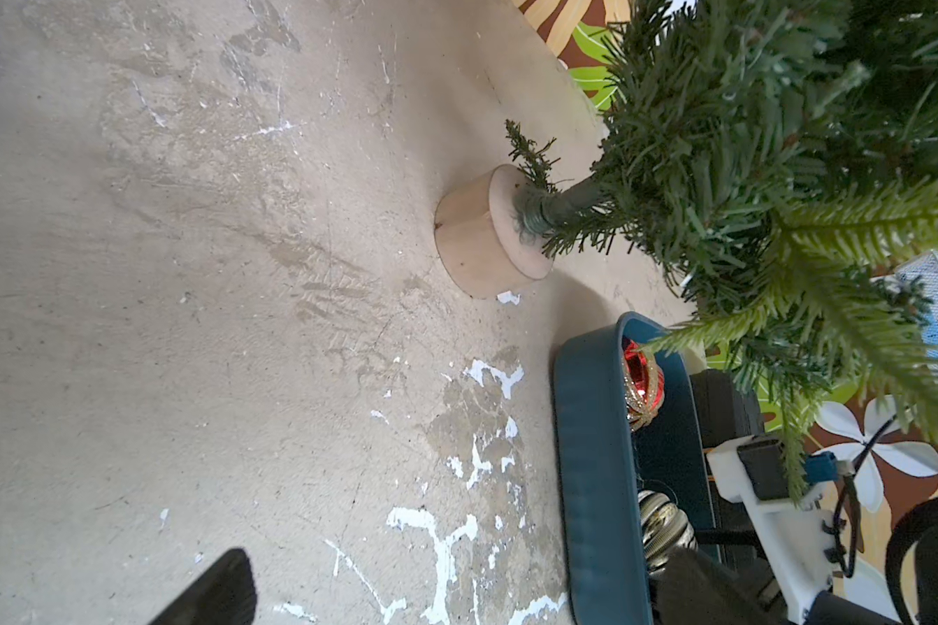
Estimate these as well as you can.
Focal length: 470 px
Estimate the distance between the camera and the tree. In centimetres, please. 14.7 centimetres.
You're trying to reach the tree. Move left or right? Right.
